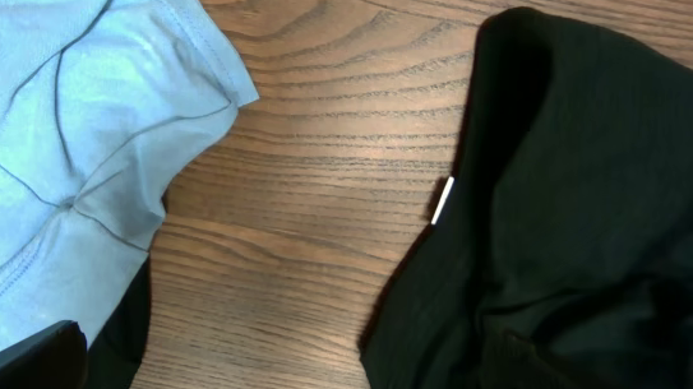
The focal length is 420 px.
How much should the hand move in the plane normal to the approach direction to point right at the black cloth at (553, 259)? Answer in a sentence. You'd move 130 millimeters right and 42 millimeters down.
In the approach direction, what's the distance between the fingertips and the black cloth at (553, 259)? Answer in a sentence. It's 96 millimeters.
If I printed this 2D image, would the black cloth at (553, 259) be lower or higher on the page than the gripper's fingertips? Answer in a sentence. In the 2D image, the black cloth at (553, 259) appears higher than the gripper's fingertips.
